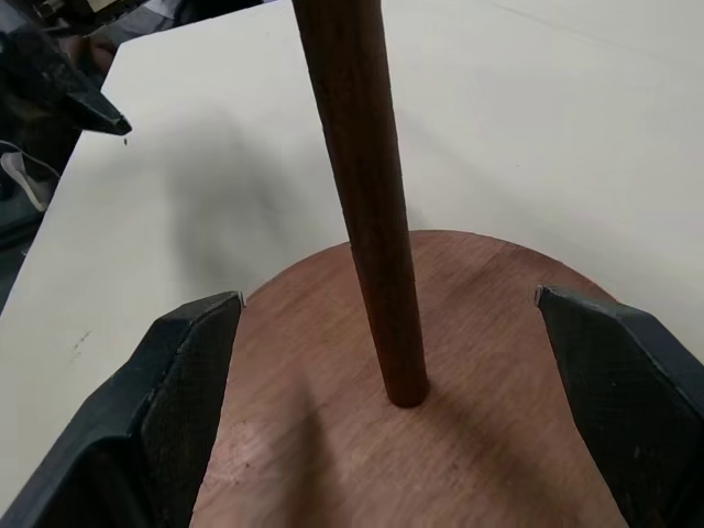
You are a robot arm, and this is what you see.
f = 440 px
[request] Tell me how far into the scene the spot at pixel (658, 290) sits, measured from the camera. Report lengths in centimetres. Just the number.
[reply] 14.3
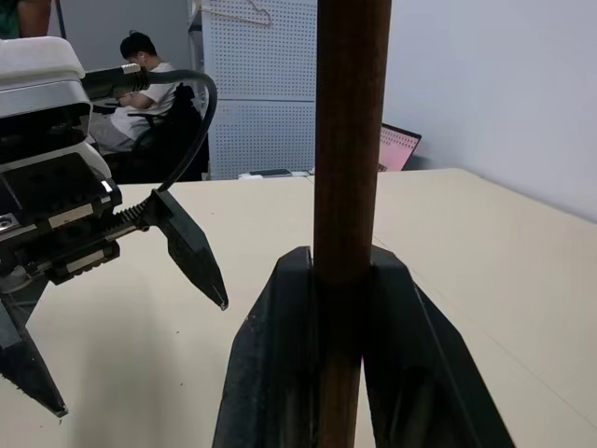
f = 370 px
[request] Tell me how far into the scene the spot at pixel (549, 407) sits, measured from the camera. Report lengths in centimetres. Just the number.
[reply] 26.5
